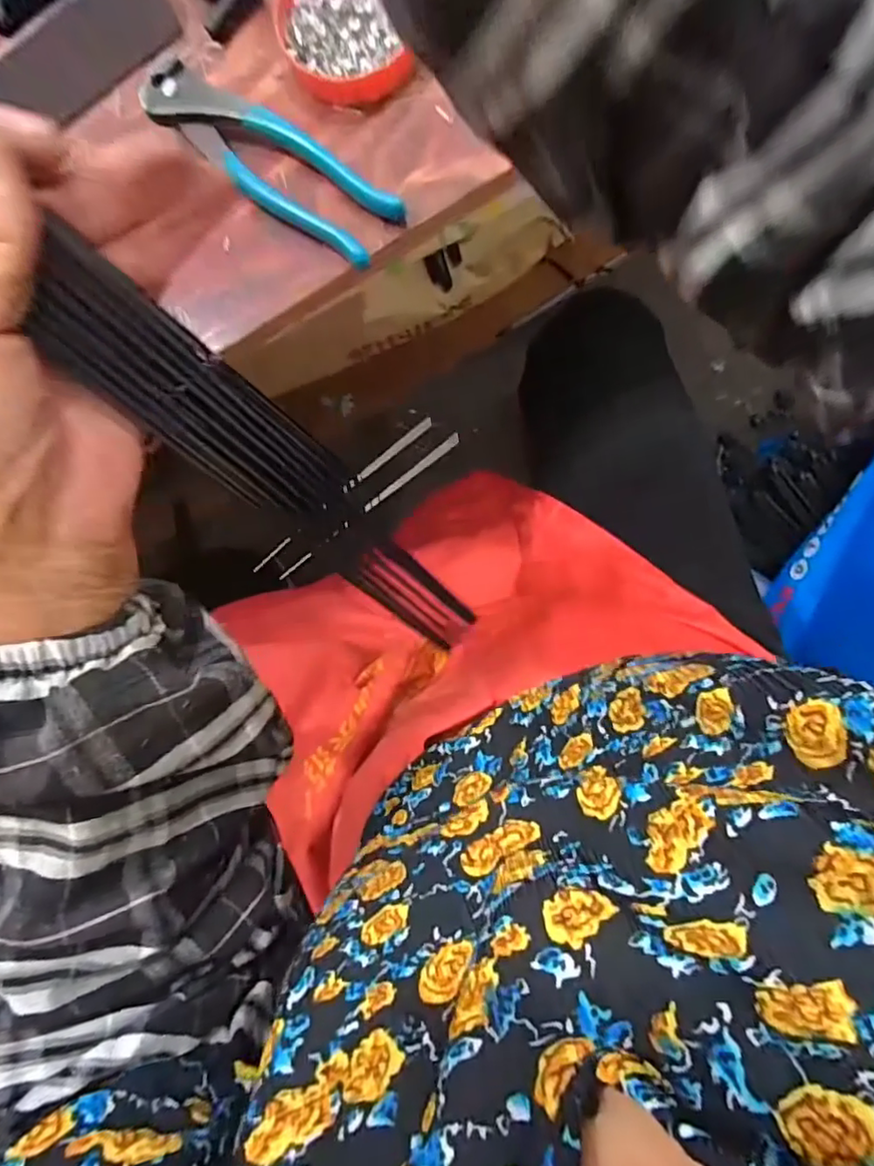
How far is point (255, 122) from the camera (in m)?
0.31
